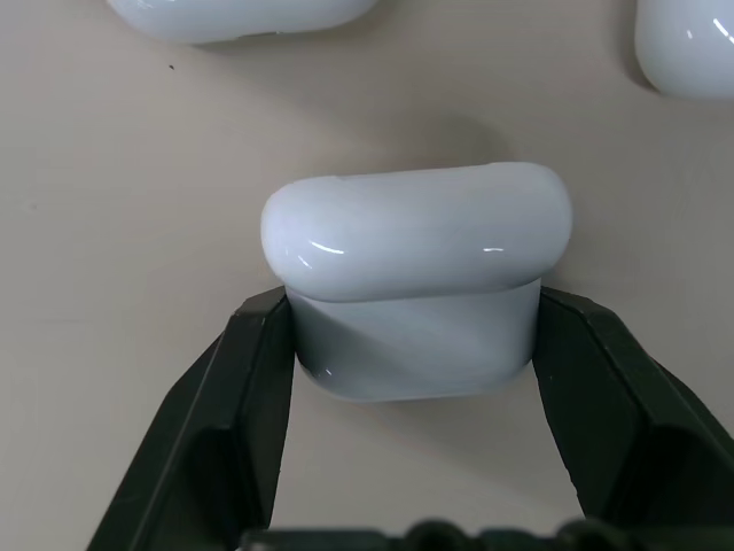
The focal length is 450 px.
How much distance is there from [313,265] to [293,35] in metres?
0.046

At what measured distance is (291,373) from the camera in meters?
0.093

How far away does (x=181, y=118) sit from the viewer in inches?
3.51

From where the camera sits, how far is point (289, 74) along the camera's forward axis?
8.7cm

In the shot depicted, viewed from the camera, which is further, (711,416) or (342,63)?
(342,63)

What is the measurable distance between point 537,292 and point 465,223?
2.5cm

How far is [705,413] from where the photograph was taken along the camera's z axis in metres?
0.061

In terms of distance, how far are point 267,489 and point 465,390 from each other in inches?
1.62

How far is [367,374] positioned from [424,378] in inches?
0.44

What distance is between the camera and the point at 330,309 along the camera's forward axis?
0.083 m

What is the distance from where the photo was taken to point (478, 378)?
88 mm

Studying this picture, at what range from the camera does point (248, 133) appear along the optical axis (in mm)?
90

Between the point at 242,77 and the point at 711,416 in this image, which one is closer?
the point at 711,416

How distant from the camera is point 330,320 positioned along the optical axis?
8.4 centimetres

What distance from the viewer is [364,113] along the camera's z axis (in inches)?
3.51

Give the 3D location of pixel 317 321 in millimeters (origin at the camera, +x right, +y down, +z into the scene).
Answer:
(-9, 8, 85)

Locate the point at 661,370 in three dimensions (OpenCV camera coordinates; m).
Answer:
(0.043, 0.014, 0.066)

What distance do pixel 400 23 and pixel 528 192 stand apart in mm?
41

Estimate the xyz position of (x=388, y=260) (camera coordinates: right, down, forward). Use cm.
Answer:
(0.3, -0.3, 7.3)

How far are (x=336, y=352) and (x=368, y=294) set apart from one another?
0.016 meters

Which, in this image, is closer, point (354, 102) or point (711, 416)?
point (711, 416)
